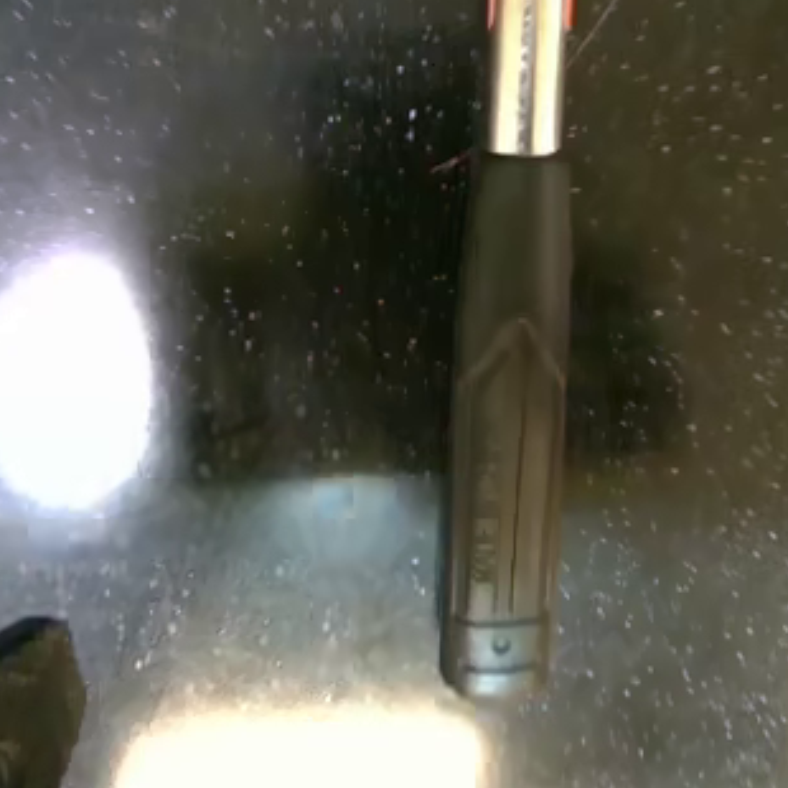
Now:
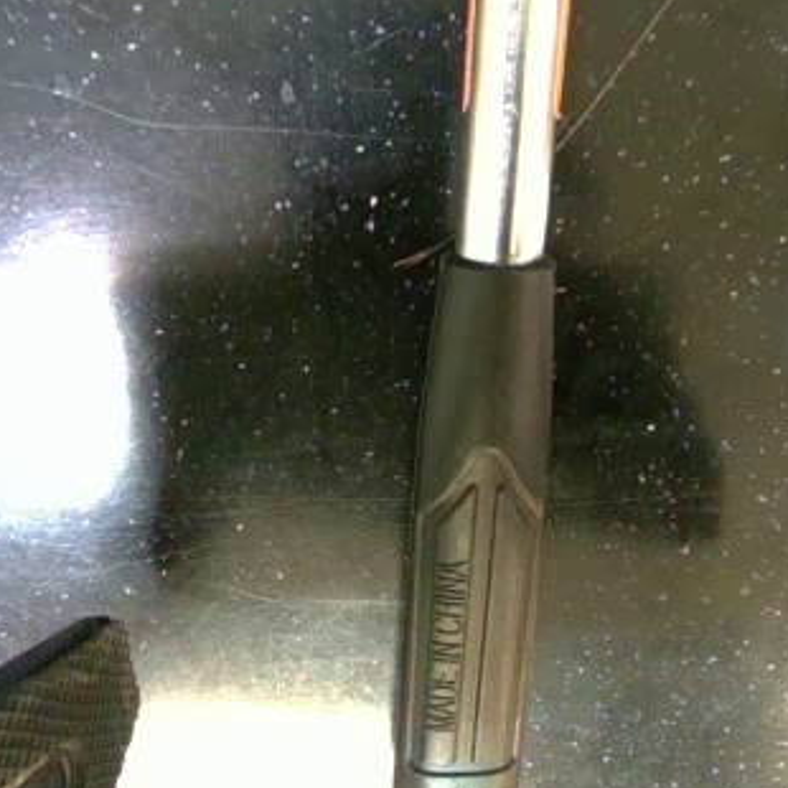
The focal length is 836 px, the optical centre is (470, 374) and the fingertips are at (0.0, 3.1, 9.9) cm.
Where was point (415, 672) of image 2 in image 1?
[459, 531]
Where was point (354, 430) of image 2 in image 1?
[399, 322]
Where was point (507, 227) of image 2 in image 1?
[528, 122]
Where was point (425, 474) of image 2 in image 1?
[464, 350]
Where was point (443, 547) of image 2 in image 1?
[481, 413]
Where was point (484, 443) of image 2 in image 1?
[514, 314]
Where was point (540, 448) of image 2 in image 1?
[562, 325]
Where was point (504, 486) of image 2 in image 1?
[533, 353]
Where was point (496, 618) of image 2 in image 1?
[529, 477]
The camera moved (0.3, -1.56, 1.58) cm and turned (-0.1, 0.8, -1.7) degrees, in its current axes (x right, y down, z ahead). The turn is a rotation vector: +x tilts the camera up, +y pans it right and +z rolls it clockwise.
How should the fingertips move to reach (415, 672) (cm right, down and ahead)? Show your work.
Match in image 1: (459, 531)
Lens distortion: small
Without the rotation = (459, 531) rotated by (0.1, -0.8, 1.7) degrees = (443, 529)
Parallax in y = 529 - 672 = -143 px
Pixels from centre = 529 - 374 = 155 px
Depth = (focal length * move down - pixels from centre * move ahead) / parallax = (836 * (-1.56) - 155 * 1.58) / (-143) = (-1304.16 - 244.9) / (-143) = -1549.06 / (-143) = 10.8 cm
Right of the camera = (x - centre x) * depth / focal length = (415 - 470) * 10.8 / 836 = -0.7 cm
Down from the camera = (y - centre y) * depth / focal length = (672 - 374) * 10.8 / 836 = 3.8 cm
Offset = (right, down, depth) - fingertips = (-0.7, 3.8, 10.8) - (0.0, 3.1, 9.9) = (-0.7, 0.7, 0.9) cm
If I closed now, would that point be between the fingertips? maybe
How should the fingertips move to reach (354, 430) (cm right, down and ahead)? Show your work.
Match in image 1: (399, 322)
Lens distortion: small
Without the rotation = (399, 322) rotated by (0.1, -0.8, 1.7) degrees = (389, 318)
Parallax in y = 318 - 430 = -112 px
Pixels from centre = 318 - 374 = -56 px
Depth = (focal length * move down - pixels from centre * move ahead) / parallax = (836 * (-1.56) - (-56) * 1.58) / (-112) = (-1304.16 - (-88.48)) / (-112) = -1215.68 / (-112) = 10.9 cm
Right of the camera = (x - centre x) * depth / focal length = (354 - 470) * 10.9 / 836 = -1.5 cm
Down from the camera = (y - centre y) * depth / focal length = (430 - 374) * 10.9 / 836 = 0.7 cm
Offset = (right, down, depth) - fingertips = (-1.5, 0.7, 10.9) - (0.0, 3.1, 9.9) = (-1.5, -2.4, 1.0) cm
If I closed now, would that point be between the fingertips? no
